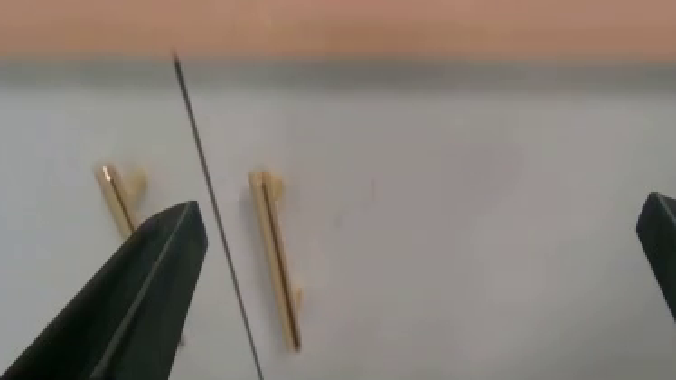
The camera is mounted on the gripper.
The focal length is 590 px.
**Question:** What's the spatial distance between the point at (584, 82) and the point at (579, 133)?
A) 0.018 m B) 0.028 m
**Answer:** B

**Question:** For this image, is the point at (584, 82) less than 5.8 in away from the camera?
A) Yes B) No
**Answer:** B

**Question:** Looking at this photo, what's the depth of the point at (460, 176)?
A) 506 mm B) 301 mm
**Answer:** B

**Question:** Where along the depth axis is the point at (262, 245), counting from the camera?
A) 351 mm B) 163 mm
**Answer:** A

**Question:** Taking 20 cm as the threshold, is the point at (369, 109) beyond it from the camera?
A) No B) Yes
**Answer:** B

